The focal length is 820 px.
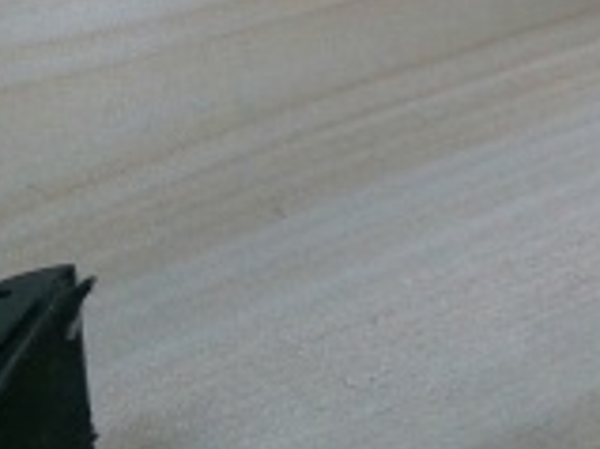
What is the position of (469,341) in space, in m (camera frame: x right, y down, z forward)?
(0.026, 0.018, 0.125)

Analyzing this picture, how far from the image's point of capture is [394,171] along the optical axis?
14.0 cm

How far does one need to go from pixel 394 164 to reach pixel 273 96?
25 millimetres

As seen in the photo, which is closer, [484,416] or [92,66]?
[484,416]

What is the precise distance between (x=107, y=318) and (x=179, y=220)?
0.020 metres

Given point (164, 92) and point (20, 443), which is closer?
point (20, 443)

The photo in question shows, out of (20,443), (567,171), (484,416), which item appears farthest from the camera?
(567,171)

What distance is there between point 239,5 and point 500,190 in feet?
0.201

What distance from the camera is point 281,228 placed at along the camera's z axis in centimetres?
13.4

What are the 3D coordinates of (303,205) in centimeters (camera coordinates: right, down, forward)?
(0.1, -0.3, 13.6)

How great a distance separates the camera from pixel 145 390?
0.392 ft

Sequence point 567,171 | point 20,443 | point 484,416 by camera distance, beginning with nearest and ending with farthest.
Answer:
point 20,443 → point 484,416 → point 567,171

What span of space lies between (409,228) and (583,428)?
4.1 cm

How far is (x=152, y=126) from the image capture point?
0.144 metres

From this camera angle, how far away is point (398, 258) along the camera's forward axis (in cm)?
13.2

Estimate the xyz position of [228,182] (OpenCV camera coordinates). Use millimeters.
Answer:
(-12, -7, 138)

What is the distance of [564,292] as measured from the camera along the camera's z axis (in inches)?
5.09

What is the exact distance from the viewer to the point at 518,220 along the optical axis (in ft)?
0.446

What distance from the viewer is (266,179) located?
0.139 metres

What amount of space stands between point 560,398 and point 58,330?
7.5cm

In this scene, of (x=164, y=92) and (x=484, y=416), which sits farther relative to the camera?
(x=164, y=92)

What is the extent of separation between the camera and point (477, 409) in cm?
11.9
